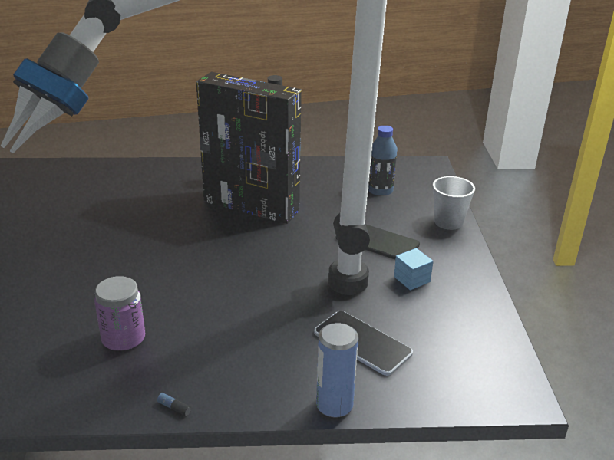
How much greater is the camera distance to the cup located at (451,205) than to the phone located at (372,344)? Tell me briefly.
26 cm farther.

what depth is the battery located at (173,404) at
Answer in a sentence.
The camera is 104 cm from the battery located at (173,404).

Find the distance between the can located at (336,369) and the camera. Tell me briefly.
98 cm from the camera.

